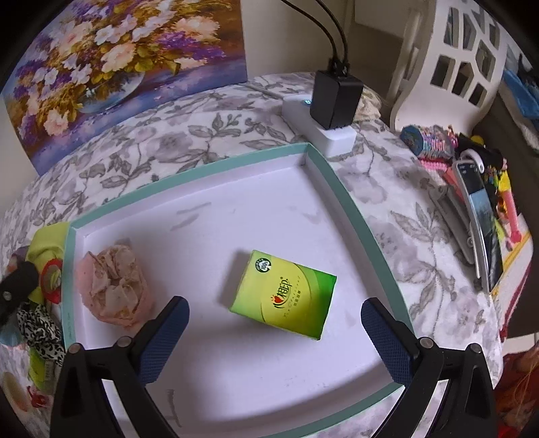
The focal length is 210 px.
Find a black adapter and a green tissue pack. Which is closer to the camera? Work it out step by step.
Black adapter: at (334, 108), depth ~ 18.3 cm
Green tissue pack: at (285, 293), depth ~ 13.5 cm
Compare the depths: 13.5 < 18.3
Closer to the camera: green tissue pack
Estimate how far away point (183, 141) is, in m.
0.247
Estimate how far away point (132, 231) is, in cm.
18.2
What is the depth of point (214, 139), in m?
0.246
